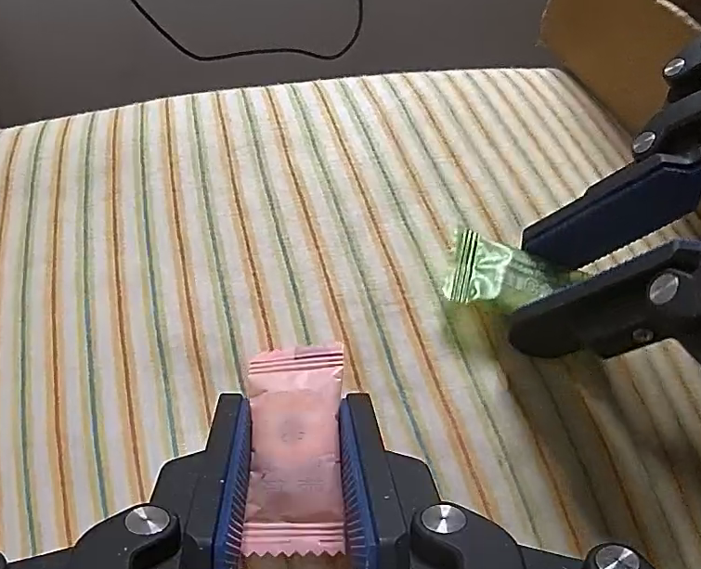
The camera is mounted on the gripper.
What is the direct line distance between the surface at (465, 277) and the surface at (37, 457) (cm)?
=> The distance separating the surface at (465, 277) and the surface at (37, 457) is roughly 11.6 cm.
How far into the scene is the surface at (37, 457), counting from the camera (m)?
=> From the lens, the surface at (37, 457) is about 0.114 m away.
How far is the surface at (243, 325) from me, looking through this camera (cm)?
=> In this image, the depth of the surface at (243, 325) is roughly 14.2 cm.
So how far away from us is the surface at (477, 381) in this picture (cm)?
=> In this image, the depth of the surface at (477, 381) is roughly 14.2 cm.
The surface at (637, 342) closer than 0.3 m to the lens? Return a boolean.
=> True
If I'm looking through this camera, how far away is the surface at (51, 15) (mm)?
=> From the viewpoint of this photo, the surface at (51, 15) is 402 mm away.
